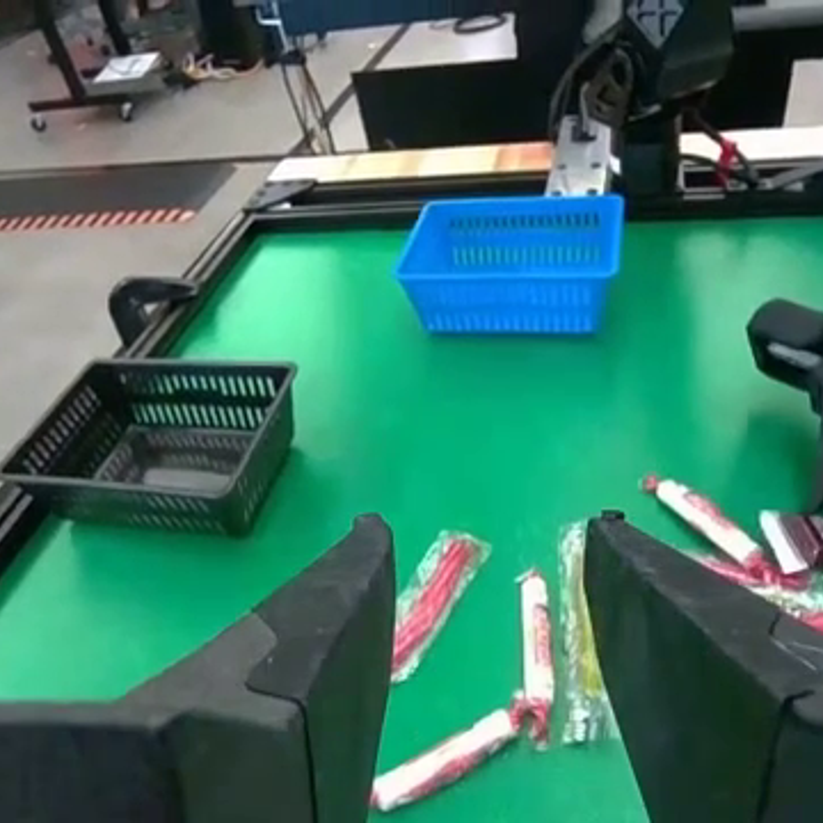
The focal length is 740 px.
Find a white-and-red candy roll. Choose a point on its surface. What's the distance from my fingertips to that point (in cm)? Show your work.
Where the fingertips would meet: at (493, 548), depth ≈ 11.0 cm
White-and-red candy roll: at (538, 670), depth ≈ 32.9 cm
Ahead = object depth − fingertip depth = 32.9 − 11.0 = 21.9 cm
Right of the fingertips ≈ 4.0 cm
Down from the fingertips ≈ 9.3 cm
Distance = √(ahead² + right² + down²) = √(21.9² + 4.0² + 9.3²) = 24.1 cm
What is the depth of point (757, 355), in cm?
41.0
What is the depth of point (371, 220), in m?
0.69
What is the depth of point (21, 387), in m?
2.17
